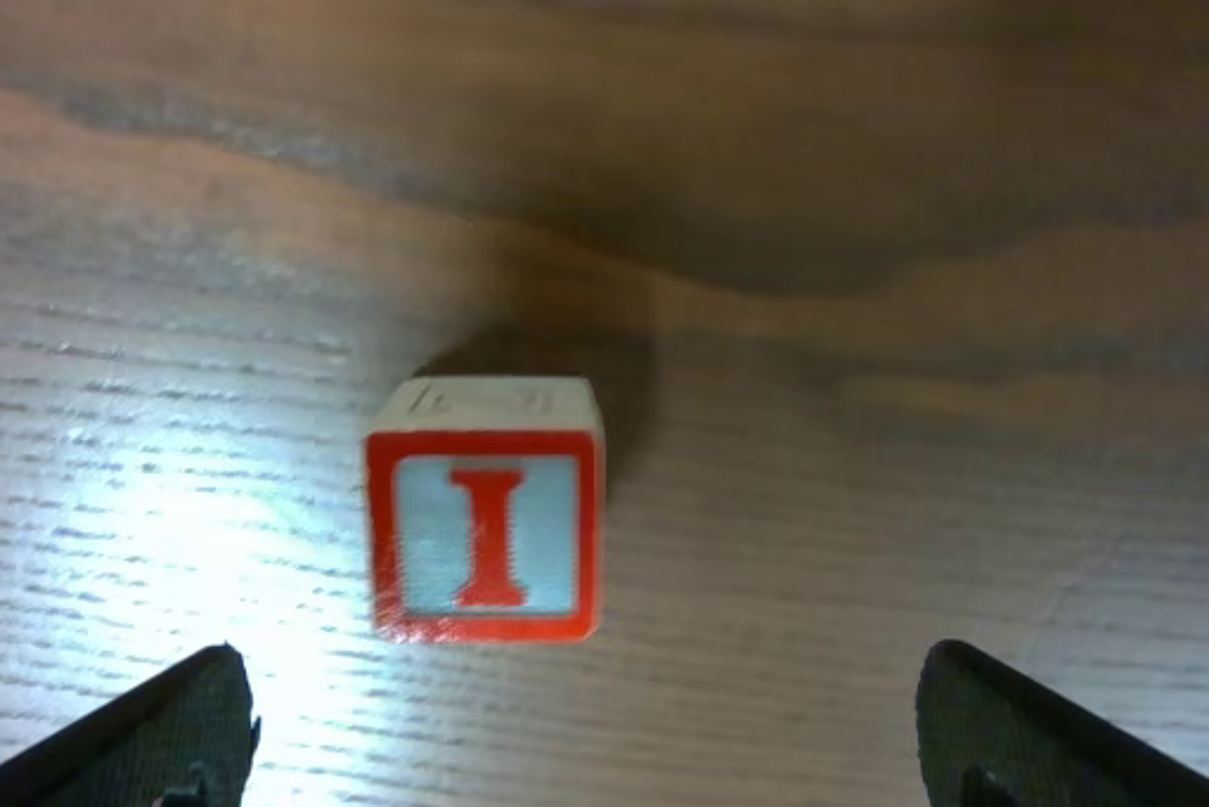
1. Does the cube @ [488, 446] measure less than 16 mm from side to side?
No
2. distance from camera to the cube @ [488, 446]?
The camera is 95 mm from the cube @ [488, 446].
